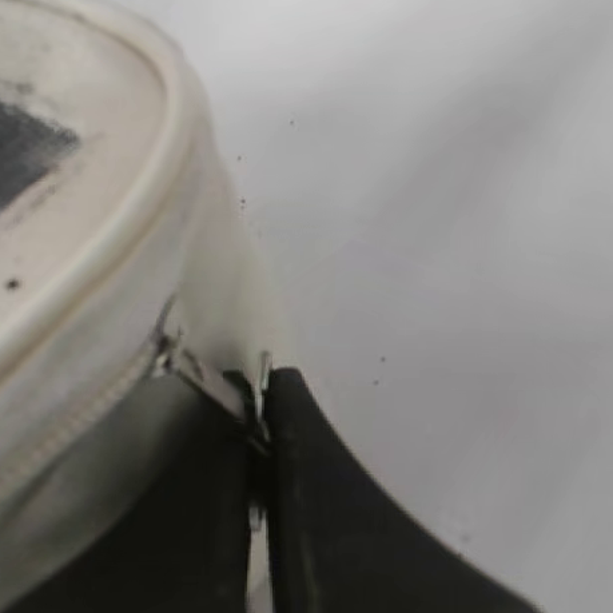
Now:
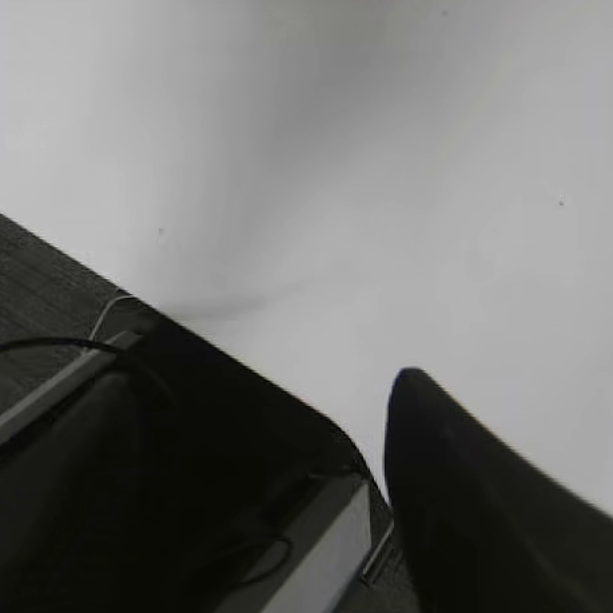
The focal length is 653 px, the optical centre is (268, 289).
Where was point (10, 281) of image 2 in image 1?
out of view
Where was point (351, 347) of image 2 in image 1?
out of view
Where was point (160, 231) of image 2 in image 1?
out of view
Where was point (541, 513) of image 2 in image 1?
on the gripper
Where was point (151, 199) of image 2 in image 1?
out of view
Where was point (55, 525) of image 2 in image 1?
on the gripper
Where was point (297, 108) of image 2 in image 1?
out of view
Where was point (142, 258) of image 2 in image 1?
out of view
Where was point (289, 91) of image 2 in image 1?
out of view
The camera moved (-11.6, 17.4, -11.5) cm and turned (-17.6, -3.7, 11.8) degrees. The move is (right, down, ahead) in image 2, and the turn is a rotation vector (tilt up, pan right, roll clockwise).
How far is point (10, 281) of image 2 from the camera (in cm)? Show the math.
Same point in image 1: out of view, so can't triangulate
Depth ≈ 106.7 cm
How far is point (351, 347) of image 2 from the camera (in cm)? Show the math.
Same point in image 1: out of view, so can't triangulate
Depth ≈ 25.9 cm
